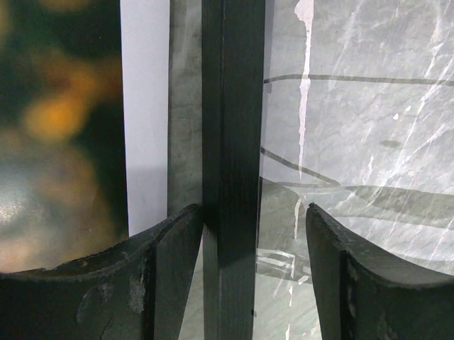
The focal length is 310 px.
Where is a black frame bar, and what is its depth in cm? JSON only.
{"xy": [233, 18], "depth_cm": 11.6}
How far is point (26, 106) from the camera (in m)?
0.104
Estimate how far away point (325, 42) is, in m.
0.151
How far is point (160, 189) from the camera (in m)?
0.139
